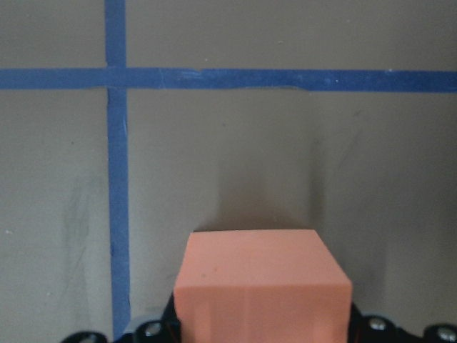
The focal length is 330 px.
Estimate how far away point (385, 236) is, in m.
0.166
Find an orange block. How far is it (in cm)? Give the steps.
Pixel: (254, 286)
Opposite edges: (175, 286), (350, 286)
Apparent span = 350 - 175 = 175 px
Physical span ≈ 6.0 cm
Distance from the camera = focal length · physical span / apparent span = 330 · 6.0 / 175 = 11.3 cm
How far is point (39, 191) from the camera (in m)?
0.172
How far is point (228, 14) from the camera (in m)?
0.156
